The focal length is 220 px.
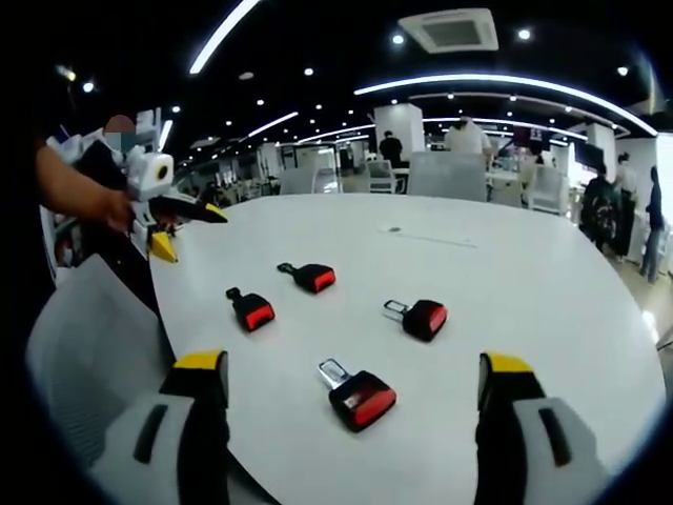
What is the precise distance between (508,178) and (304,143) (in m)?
5.750

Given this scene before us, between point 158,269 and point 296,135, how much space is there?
6.721 meters

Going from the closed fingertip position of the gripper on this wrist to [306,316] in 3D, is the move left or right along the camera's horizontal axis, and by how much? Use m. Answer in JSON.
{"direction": "left", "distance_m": 0.061}

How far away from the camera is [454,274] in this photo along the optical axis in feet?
1.250

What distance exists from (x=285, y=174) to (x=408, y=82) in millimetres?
3712

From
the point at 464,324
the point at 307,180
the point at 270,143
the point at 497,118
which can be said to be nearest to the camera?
the point at 464,324

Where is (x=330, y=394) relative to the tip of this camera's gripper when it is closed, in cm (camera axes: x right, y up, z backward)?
(-1.7, -6.2, -5.0)

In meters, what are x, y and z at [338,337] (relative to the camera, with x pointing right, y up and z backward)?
(-0.008, -0.103, -0.276)

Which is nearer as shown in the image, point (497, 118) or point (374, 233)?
point (374, 233)

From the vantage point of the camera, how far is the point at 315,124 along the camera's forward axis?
19.139 feet

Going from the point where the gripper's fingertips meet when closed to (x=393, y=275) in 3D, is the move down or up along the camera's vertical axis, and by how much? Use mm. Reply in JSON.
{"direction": "up", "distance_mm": 30}

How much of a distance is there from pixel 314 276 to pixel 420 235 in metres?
0.346

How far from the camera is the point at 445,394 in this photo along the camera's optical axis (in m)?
0.176

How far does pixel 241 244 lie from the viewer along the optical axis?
678 millimetres

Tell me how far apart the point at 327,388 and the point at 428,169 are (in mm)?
1199

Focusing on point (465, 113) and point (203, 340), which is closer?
point (203, 340)

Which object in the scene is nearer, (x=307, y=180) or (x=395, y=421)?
(x=395, y=421)

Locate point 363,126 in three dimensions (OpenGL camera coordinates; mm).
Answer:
(552, 3852, -5689)

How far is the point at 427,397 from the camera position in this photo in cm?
17.8

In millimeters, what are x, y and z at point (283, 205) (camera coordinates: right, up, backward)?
(-365, 314, -1270)

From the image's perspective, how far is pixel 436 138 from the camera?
18.389 ft

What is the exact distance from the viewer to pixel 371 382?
0.180 m

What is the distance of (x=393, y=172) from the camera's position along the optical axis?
3369mm

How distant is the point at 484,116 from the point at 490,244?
659.0 centimetres

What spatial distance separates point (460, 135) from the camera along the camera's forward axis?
1.997 metres

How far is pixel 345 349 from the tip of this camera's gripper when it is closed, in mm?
138

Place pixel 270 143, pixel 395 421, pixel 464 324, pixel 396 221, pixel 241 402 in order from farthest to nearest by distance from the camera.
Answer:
pixel 270 143 → pixel 396 221 → pixel 464 324 → pixel 241 402 → pixel 395 421
